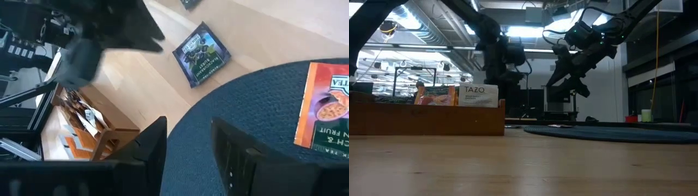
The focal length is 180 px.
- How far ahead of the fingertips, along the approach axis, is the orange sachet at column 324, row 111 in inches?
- 1.6 in.
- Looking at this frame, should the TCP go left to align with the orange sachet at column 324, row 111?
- No.
